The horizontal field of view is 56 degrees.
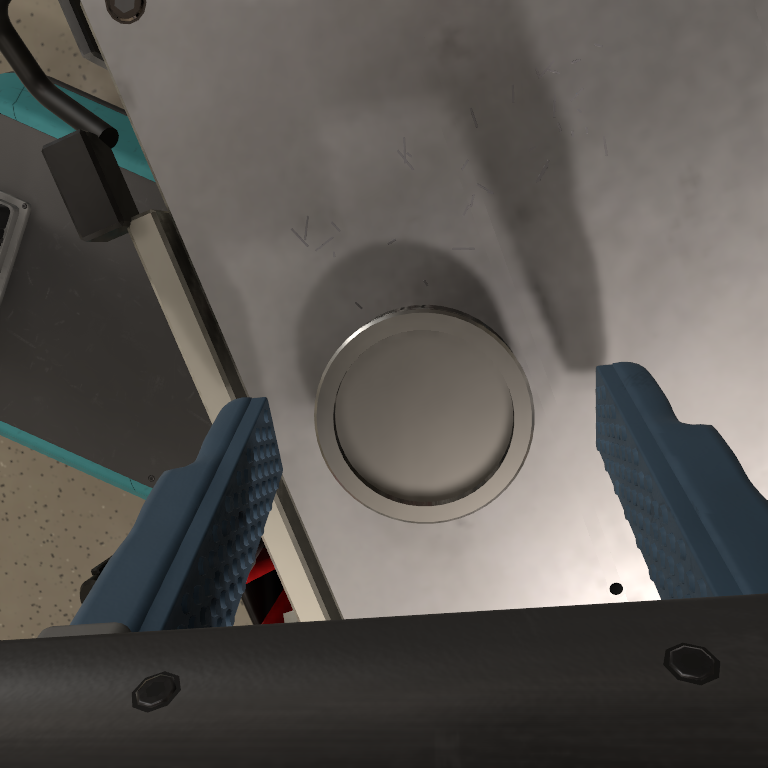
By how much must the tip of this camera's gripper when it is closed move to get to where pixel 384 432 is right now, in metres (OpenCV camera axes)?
(-0.011, 0.003, 0.006)

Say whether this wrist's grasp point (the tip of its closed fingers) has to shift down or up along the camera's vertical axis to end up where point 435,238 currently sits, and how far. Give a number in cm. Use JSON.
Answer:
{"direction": "up", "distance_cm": 4.2}

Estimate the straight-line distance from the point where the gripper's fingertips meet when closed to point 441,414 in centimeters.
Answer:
0.5

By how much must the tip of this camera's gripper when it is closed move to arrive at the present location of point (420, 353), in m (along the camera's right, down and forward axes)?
(-0.003, -0.015, 0.002)

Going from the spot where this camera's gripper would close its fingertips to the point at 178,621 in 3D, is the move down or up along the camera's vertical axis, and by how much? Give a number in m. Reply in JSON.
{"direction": "down", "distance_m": 0.026}

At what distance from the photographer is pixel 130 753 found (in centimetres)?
6.5

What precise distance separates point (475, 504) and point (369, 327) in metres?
0.047

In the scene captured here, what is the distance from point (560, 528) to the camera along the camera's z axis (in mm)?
181

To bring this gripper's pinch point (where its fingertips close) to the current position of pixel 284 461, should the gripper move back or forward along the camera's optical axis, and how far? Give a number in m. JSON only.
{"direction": "forward", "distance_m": 0.021}

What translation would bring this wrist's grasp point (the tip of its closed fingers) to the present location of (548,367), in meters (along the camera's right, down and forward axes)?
(0.029, -0.012, 0.011)

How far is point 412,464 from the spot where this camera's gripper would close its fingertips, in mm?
13

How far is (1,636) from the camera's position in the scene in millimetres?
1257

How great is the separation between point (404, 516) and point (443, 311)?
0.048 metres

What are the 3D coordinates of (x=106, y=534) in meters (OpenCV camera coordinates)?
(-0.459, 0.249, 1.204)

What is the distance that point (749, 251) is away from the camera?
165mm

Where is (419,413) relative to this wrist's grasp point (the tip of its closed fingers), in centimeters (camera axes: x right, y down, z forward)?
(-0.3, -0.1, 0.4)

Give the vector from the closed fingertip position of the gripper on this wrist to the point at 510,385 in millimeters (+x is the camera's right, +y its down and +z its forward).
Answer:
(17, -8, -2)

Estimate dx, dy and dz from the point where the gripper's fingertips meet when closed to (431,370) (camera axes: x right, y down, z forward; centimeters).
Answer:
(0.0, -1.1, 0.2)

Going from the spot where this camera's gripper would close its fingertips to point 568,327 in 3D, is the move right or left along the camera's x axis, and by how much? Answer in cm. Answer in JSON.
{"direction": "right", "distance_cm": 3.3}

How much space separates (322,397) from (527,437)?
0.047 metres
